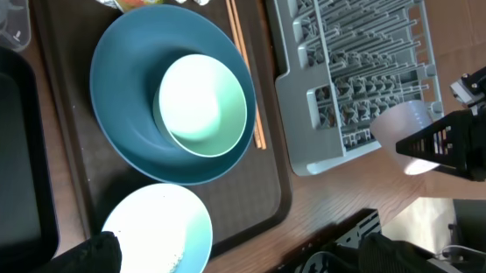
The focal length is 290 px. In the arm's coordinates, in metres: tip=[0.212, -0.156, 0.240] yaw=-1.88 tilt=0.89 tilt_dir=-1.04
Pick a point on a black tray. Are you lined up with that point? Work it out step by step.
Black tray: pixel (6, 220)
Spot straight below the gripper: (83, 209)
Gap right in the image: about -0.059 m
Gap up in the image: about -0.008 m
Image right, in the arm's axes = (cos(yaw), sin(yaw)) = (cos(-1.88), sin(-1.88)) = (-0.304, -0.953)
Image up, in the arm's axes = (-sin(yaw), cos(yaw)) = (0.953, -0.304)
Move = gap right * image right + gap up * image up = -0.059 * (-0.304, -0.953) + (-0.008) * (0.953, -0.304) = (0.010, 0.059) m
Goal = tip + move = (0.212, -0.156) + (0.010, 0.059) = (0.222, -0.097) m
Distance to move = sqrt(0.010^2 + 0.059^2) = 0.060 m
Lined up (within 0.02 m)? 0.060 >= 0.02, so no
